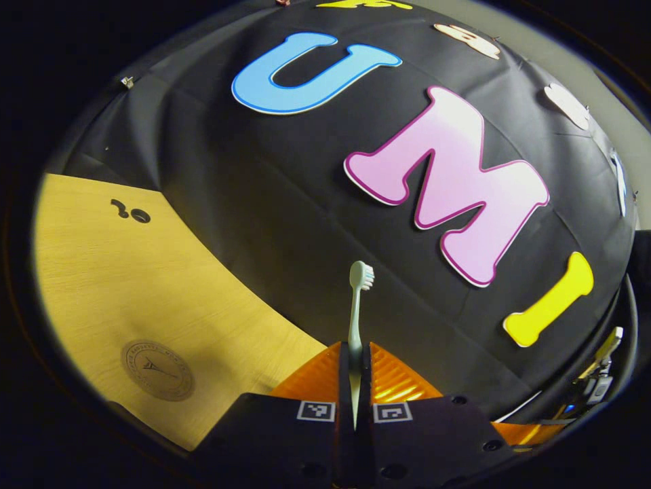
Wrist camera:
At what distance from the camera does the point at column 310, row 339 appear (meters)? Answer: 0.466 m
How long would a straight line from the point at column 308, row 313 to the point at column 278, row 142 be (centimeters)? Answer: 39.5 cm
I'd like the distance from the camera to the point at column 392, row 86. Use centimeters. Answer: 29.0 cm
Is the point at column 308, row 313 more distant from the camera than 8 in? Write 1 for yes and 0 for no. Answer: 1
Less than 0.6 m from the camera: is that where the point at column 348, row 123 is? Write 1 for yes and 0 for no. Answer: 1
